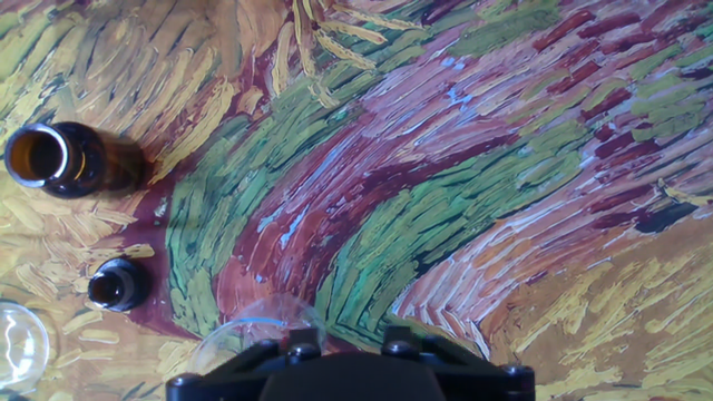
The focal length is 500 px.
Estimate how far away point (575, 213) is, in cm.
42.3
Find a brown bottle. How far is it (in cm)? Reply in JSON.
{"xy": [68, 159], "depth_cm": 32.5}
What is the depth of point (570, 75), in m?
0.425
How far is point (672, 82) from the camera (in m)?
0.425
